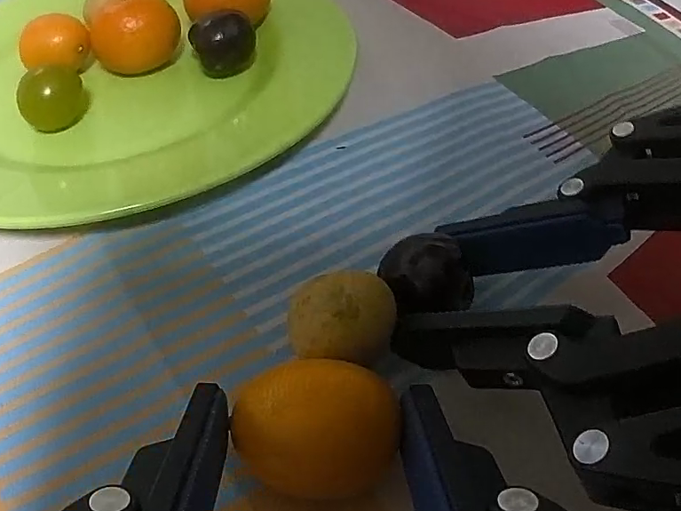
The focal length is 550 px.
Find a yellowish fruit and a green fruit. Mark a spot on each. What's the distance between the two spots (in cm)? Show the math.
Yellowish fruit: pixel (316, 428), depth: about 10.8 cm
Green fruit: pixel (50, 91), depth: about 18.8 cm
Difference in the image plane: about 14.4 cm
Depth difference = 18.8 - 10.8 = 8.0 cm
Total distance = sqrt(difference in the image plane^2 + depth difference^2) = sqrt(14.4^2 + 8.0^2) = 16.5 cm
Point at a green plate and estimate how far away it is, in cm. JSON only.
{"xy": [153, 139], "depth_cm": 19.9}
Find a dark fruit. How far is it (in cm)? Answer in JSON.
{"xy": [222, 40], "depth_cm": 21.2}
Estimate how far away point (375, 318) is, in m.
0.131
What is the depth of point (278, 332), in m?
0.154
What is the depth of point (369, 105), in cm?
22.6
